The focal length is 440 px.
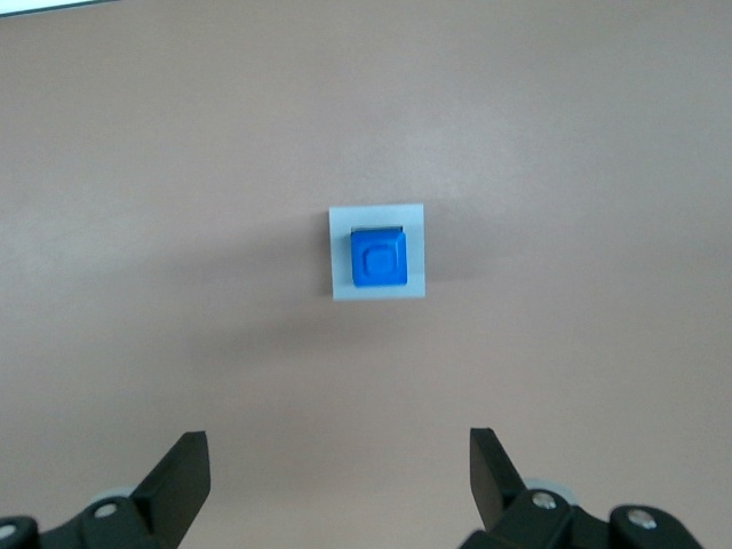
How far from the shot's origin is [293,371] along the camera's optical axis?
0.531m

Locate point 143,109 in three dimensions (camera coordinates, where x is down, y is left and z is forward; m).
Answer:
(-0.187, 0.256, 0.491)

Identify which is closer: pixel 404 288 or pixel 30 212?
pixel 404 288

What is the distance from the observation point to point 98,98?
0.490m

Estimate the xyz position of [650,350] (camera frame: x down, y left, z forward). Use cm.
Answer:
(9.1, -33.6, 52.5)

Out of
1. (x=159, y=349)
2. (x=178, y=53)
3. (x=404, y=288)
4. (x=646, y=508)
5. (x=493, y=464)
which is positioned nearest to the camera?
(x=646, y=508)

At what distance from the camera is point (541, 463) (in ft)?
1.786

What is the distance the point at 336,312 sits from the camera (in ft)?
1.712

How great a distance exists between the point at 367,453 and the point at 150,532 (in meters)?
0.469

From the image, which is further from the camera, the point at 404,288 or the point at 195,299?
the point at 195,299

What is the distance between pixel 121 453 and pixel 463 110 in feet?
1.914

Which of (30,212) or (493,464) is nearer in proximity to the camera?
(493,464)

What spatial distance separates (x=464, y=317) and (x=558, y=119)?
9.76 inches

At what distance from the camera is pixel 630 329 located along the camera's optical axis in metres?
0.523

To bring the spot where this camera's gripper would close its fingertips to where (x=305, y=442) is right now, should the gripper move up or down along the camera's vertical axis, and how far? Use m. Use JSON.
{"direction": "down", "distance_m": 0.153}

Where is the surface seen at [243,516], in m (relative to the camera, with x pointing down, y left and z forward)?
(0.306, 0.162, 0.554)

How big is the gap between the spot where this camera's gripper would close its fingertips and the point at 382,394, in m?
0.390

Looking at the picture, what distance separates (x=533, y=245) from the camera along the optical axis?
20.10 inches

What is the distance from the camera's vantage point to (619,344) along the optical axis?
525mm

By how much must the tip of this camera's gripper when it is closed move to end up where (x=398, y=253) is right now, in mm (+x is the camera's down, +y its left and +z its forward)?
(-72, -33, 227)

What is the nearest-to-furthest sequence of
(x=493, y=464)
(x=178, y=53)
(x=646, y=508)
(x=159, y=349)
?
(x=646, y=508) < (x=493, y=464) < (x=178, y=53) < (x=159, y=349)

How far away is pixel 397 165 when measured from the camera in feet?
1.637

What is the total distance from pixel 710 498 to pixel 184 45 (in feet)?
2.723

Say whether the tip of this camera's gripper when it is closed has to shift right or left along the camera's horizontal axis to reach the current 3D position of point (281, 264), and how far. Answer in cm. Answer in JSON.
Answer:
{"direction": "left", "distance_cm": 9.4}

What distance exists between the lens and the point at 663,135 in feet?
1.617

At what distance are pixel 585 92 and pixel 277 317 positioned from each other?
0.434 m

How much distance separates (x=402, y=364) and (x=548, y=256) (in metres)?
0.213
